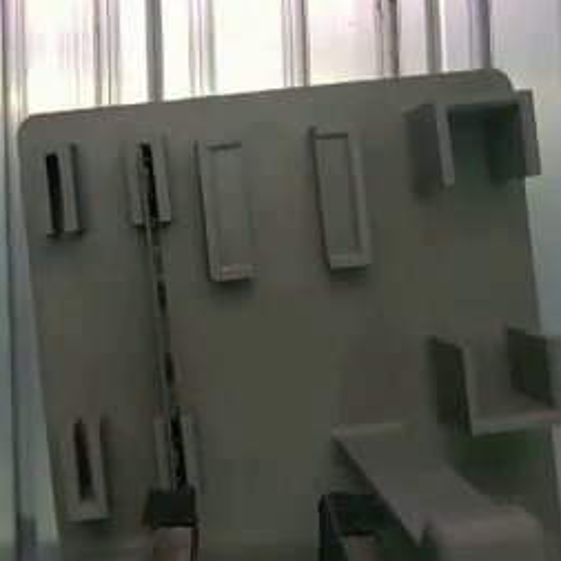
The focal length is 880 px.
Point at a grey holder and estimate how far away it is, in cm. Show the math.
Pixel: (362, 347)
Edge pixels: (44, 389), (552, 339)
Span in the image = sqrt((552 - 44)^2 + (389 - 339)^2) = 510 px
Actual span: about 19.9 cm
Depth = focal length * actual span / span in the image = 880 * 19.9 / 510 = 34.3 cm
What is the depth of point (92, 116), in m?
0.360
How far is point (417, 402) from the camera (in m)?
0.359
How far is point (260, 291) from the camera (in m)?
0.359
